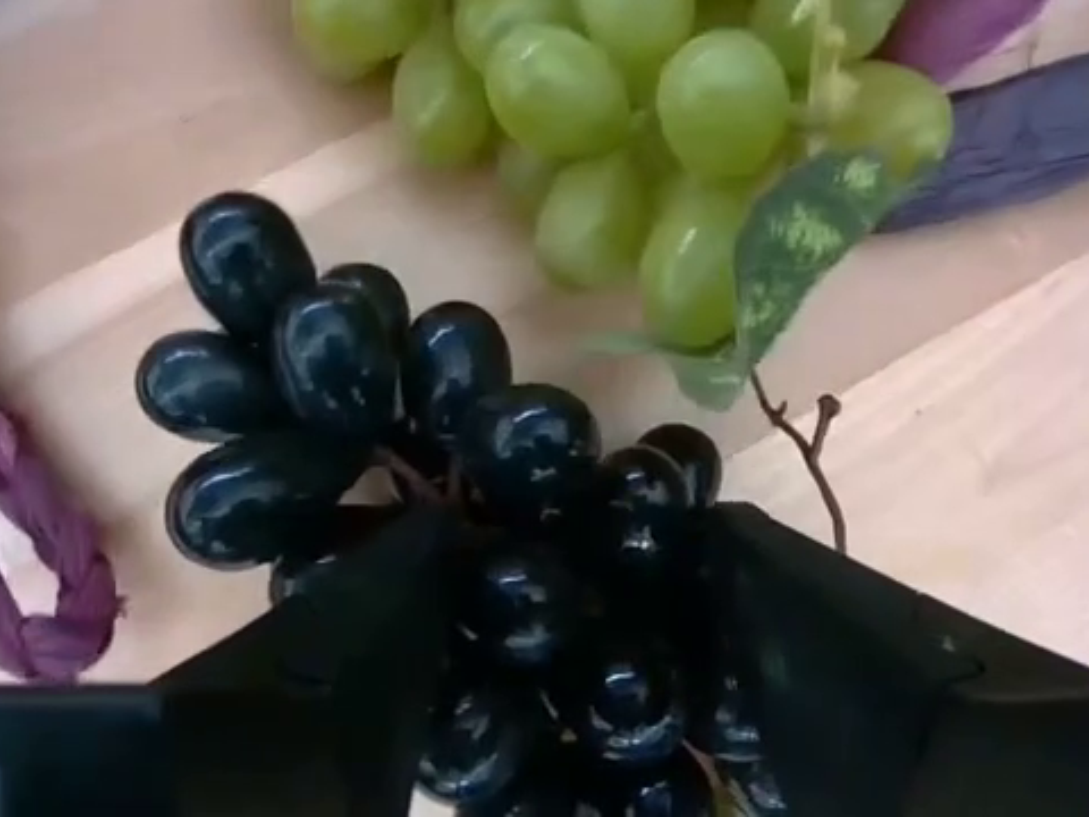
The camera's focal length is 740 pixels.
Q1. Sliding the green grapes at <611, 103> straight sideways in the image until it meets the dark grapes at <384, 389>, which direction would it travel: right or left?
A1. left

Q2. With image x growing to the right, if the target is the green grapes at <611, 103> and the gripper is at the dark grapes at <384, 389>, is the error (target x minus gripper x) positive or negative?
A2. positive

